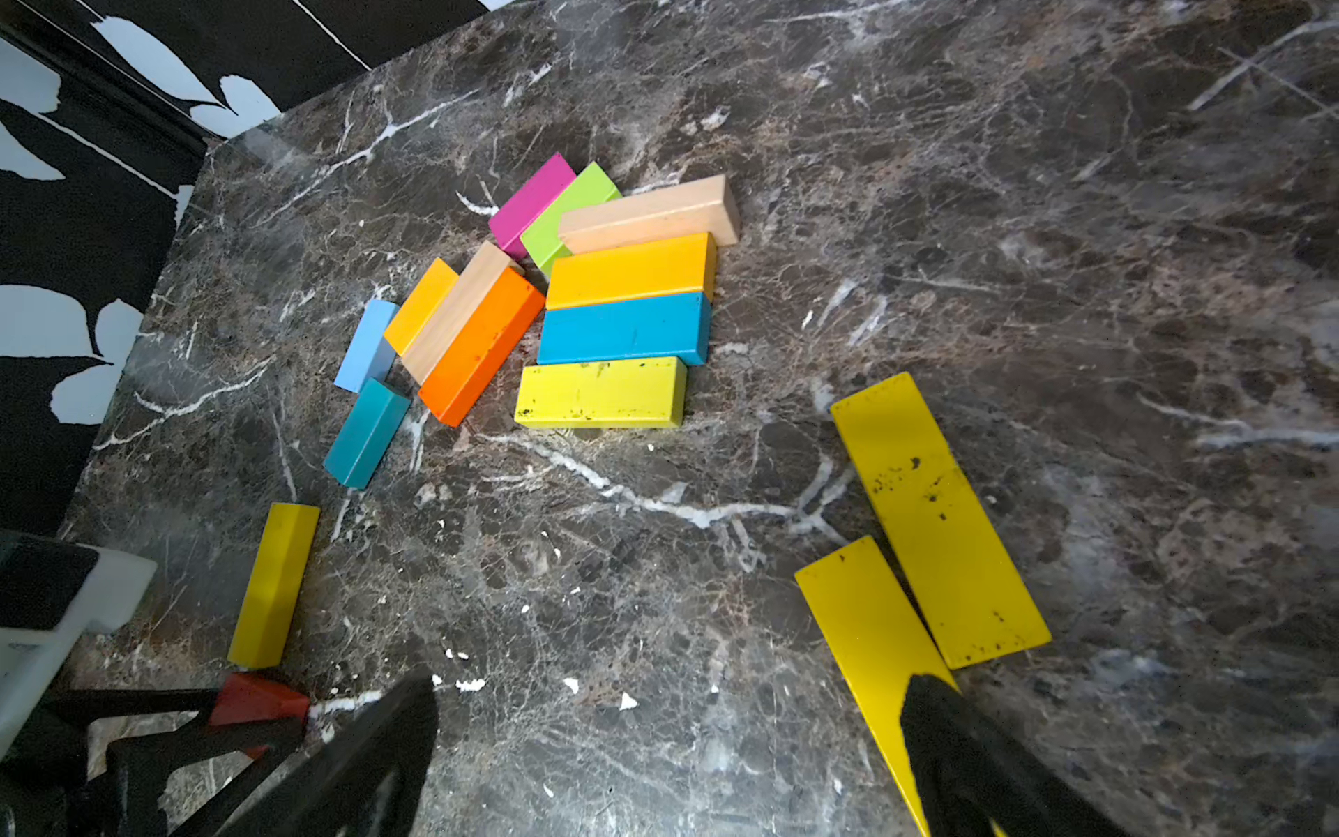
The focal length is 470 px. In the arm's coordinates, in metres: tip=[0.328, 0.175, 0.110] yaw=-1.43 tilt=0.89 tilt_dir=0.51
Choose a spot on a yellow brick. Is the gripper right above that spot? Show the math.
Yellow brick: at (872, 626)
Spot straight below the gripper: (769, 659)
Offset right in the image ≈ 0.038 m
Offset up in the image ≈ 0.012 m
Image right, in the arm's axes = (cos(yaw), sin(yaw)) = (cos(-1.43), sin(-1.43)) = (0.140, -0.990)
Image up, in the arm's axes = (-sin(yaw), cos(yaw)) = (0.990, 0.140)
Move = offset right × image right + offset up × image up = 0.038 × (0.140, -0.990) + 0.012 × (0.990, 0.140) = (0.017, -0.036) m
Target = tip + move = (0.328, 0.175) + (0.017, -0.036) = (0.345, 0.139) m
Distance to move = √(0.017² + (-0.036)²) = 0.040 m
Lined up (within 0.02 m)? 0.040 ≥ 0.02, so no
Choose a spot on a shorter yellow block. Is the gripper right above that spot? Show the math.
Shorter yellow block: at (611, 393)
Spot straight below the gripper: (769, 659)
Offset right in the image ≈ -0.064 m
Offset up in the image ≈ 0.106 m
Image right, in the arm's axes = (cos(yaw), sin(yaw)) = (cos(-1.43), sin(-1.43)) = (0.140, -0.990)
Image up, in the arm's axes = (-sin(yaw), cos(yaw)) = (0.990, 0.140)
Move = offset right × image right + offset up × image up = -0.064 × (0.140, -0.990) + 0.106 × (0.990, 0.140) = (0.096, 0.078) m
Target = tip + move = (0.328, 0.175) + (0.096, 0.078) = (0.424, 0.253) m
Distance to move = √(0.096² + 0.078²) = 0.124 m
Lined up (within 0.02 m)? 0.124 ≥ 0.02, so no
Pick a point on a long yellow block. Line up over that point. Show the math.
Long yellow block: at (978, 608)
Spot straight below the gripper: (769, 659)
Offset right in the image ≈ 0.070 m
Offset up in the image ≈ 0.016 m
Image right, in the arm's axes = (cos(yaw), sin(yaw)) = (cos(-1.43), sin(-1.43)) = (0.140, -0.990)
Image up, in the arm's axes = (-sin(yaw), cos(yaw)) = (0.990, 0.140)
Move = offset right × image right + offset up × image up = 0.070 × (0.140, -0.990) + 0.016 × (0.990, 0.140) = (0.026, -0.067) m
Target = tip + move = (0.328, 0.175) + (0.026, -0.067) = (0.354, 0.108) m
Distance to move = √(0.026² + (-0.067)²) = 0.072 m
Already lined up (within 0.02 m)? 0.072 ≥ 0.02, so no
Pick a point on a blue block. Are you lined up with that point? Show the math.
Blue block: at (657, 326)
Spot straight below the gripper: (769, 659)
Offset right in the image ≈ -0.039 m
Offset up in the image ≈ 0.134 m
Image right, in the arm's axes = (cos(yaw), sin(yaw)) = (cos(-1.43), sin(-1.43)) = (0.140, -0.990)
Image up, in the arm's axes = (-sin(yaw), cos(yaw)) = (0.990, 0.140)
Move = offset right × image right + offset up × image up = -0.039 × (0.140, -0.990) + 0.134 × (0.990, 0.140) = (0.127, 0.057) m
Target = tip + move = (0.328, 0.175) + (0.127, 0.057) = (0.455, 0.232) m
Distance to move = √(0.127² + 0.057²) = 0.139 m
Lined up (within 0.02 m)? 0.139 ≥ 0.02, so no
